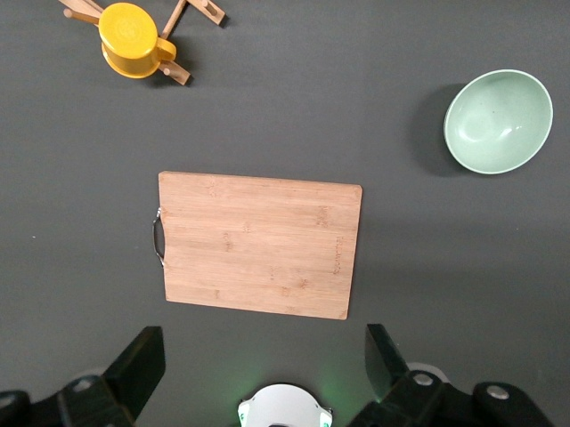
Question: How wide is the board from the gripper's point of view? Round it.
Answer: Approximately 0.33 meters.

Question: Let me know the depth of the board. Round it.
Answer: Estimated at 0.58 meters.

